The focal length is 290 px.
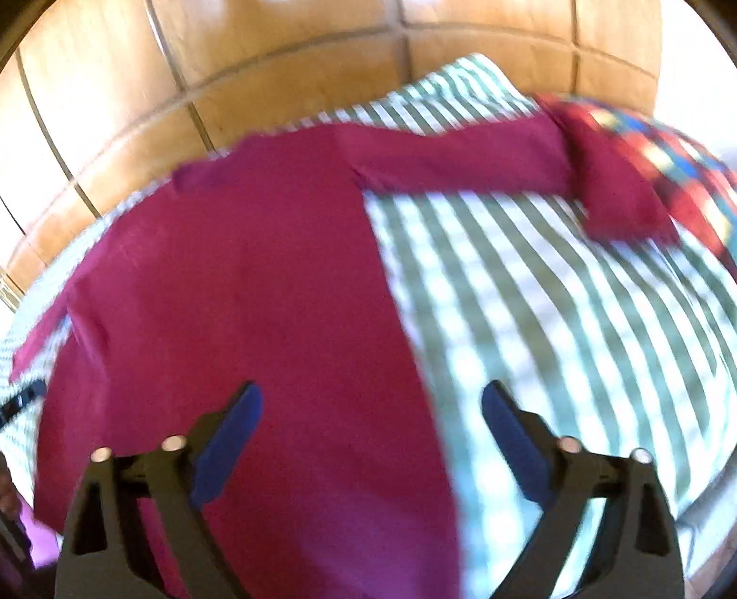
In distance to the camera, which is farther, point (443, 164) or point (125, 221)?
point (125, 221)

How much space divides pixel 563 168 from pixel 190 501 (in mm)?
325

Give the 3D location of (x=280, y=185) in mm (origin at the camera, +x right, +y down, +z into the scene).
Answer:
(-85, -111, 262)

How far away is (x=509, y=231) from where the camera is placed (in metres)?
0.21

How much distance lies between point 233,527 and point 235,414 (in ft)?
0.32

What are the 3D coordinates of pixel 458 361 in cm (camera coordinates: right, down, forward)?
(5.0, 3.4, 15.6)

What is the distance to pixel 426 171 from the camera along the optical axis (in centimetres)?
24.2

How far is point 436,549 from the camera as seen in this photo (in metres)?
0.10

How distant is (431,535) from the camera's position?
104mm

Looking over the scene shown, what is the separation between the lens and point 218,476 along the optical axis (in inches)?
2.57

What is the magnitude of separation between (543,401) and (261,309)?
0.19 metres

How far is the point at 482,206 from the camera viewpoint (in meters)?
0.23

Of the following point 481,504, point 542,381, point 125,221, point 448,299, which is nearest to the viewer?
point 481,504

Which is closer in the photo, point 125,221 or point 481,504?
point 481,504

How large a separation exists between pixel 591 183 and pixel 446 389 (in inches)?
8.31

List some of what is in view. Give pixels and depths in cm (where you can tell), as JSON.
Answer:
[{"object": "bright multicoloured cloth", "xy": [693, 178]}, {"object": "checked sheet", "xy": [560, 320], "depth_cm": 15.8}, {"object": "shirt", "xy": [256, 292], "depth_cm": 20.1}]

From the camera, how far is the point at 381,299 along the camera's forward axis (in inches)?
7.18

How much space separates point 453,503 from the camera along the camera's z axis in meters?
0.11
